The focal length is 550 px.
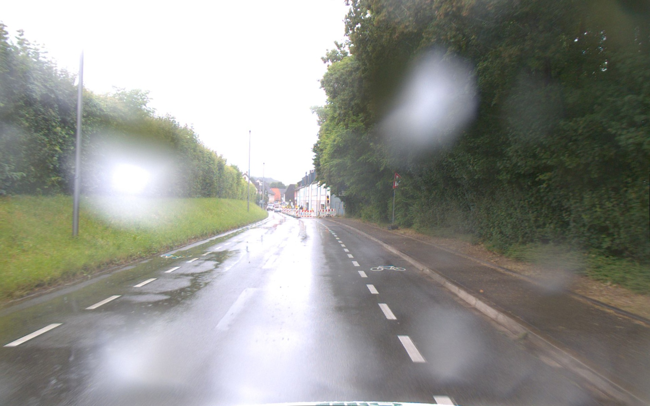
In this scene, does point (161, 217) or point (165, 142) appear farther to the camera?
point (165, 142)

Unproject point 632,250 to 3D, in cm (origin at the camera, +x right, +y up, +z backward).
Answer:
(510, -82, -923)

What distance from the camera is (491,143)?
12.7 meters

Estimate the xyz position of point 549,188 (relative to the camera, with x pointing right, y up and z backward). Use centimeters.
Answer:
(467, 24, -1166)

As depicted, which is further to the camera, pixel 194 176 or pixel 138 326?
pixel 194 176

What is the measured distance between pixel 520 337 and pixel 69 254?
9040 millimetres

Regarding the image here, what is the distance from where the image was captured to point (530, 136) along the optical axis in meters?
10.5

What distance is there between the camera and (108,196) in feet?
66.0

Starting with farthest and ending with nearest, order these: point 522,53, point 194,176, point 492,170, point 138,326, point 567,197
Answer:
point 194,176 > point 492,170 > point 567,197 > point 522,53 > point 138,326

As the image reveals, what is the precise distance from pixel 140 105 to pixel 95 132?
13.0 feet

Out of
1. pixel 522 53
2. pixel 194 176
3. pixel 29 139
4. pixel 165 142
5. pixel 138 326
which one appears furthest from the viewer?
pixel 194 176

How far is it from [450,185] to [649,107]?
1175cm

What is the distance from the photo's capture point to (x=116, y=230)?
611 inches

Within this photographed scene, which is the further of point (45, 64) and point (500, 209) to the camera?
point (45, 64)

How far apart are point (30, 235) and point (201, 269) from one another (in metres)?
3.53

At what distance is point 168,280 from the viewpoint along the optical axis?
34.2ft

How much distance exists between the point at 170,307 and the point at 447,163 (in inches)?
490

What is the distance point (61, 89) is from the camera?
16.3m

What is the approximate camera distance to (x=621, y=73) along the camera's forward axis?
29.4 feet

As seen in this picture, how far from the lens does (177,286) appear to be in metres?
9.69

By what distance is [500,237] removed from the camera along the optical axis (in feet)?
44.0

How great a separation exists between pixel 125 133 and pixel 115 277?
11.1 m

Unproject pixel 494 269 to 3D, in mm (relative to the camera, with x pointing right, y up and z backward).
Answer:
(3493, -1422, -11655)
